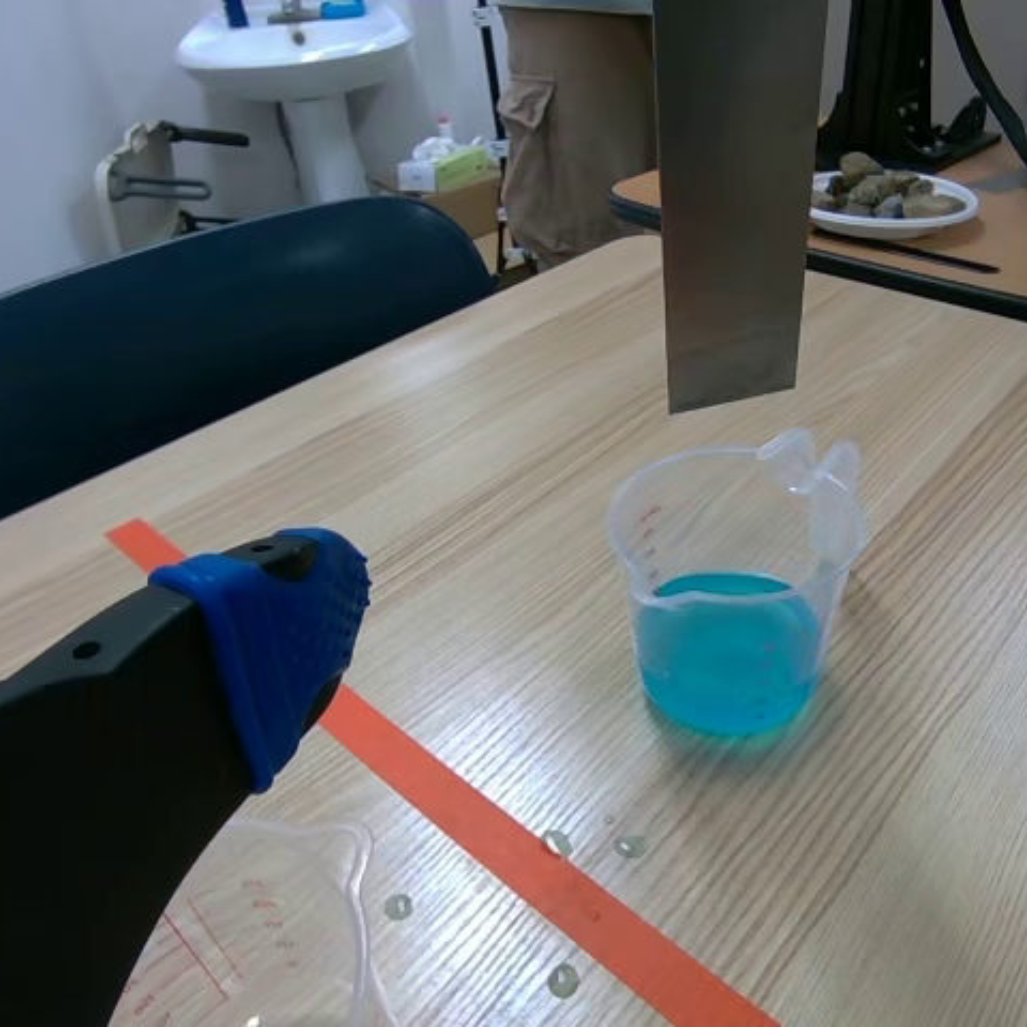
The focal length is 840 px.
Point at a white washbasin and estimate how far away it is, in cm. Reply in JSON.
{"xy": [268, 63], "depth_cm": 206.3}
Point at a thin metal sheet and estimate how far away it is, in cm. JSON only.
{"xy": [739, 63], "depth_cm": 20.7}
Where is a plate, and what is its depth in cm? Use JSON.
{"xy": [837, 223], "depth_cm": 75.0}
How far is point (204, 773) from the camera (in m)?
0.09
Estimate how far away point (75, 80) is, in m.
2.05
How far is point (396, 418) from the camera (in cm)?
55.9
